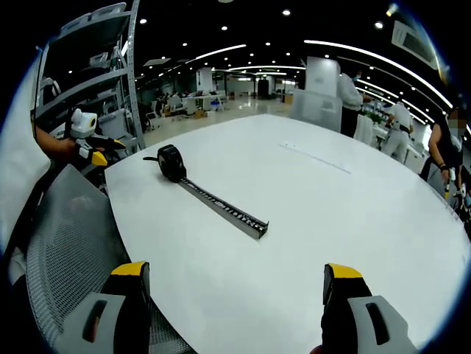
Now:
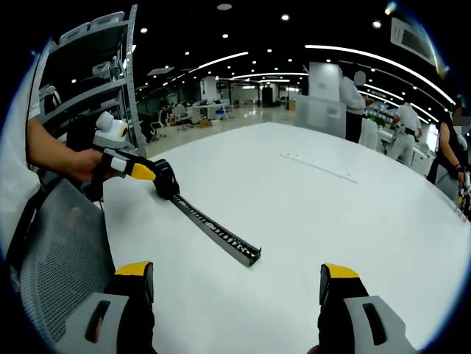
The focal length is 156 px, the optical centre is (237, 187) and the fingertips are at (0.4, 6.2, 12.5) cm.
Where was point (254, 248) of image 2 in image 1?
[262, 222]
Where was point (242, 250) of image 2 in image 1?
[251, 224]
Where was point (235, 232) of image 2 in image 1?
[243, 210]
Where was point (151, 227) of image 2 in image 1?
[159, 207]
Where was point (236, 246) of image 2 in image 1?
[245, 221]
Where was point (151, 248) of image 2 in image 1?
[161, 225]
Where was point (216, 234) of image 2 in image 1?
[226, 212]
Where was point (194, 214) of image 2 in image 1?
[203, 194]
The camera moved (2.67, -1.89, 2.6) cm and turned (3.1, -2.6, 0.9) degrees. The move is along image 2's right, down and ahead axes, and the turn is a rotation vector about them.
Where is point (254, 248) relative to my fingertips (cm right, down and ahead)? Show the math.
Same point in image 1: (262, 222)
Lens distortion: too large to triangulate
Depth ≈ 21.8 cm
Right of the camera ≈ 2.6 cm
Down from the camera ≈ 9.0 cm
Offset = (right, down, depth) − fingertips = (2.6, 9.0, 21.8) − (0.4, 6.2, 12.5) = (2.2, 2.8, 9.3) cm
Would closing now pinch that exact spot? no
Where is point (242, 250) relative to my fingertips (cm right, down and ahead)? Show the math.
Same point in image 1: (251, 224)
Lens distortion: small
Corrected for the turn = (251, 224) rotated by (-3.1, 2.6, -0.9) degrees = (259, 233)
Parallax in x = 259 − 242 = 17 px
Pixels from centre = 259 − 237 = 22 px
Depth = (focal length × move right − pixels from centre × move ahead) / parallax = (156 × 2.67 − 22 × 2.6) / 17 = (416.52 − 57.2) / 17 = 359.32 / 17 = 21.1 cm
Right of the camera ≈ 0.7 cm
Down from the camera ≈ 9.1 cm
Offset = (right, down, depth) − fingertips = (0.7, 9.1, 21.1) − (0.4, 6.2, 12.5) = (0.3, 2.9, 8.6) cm
Would closing now pinch that exact spot? no
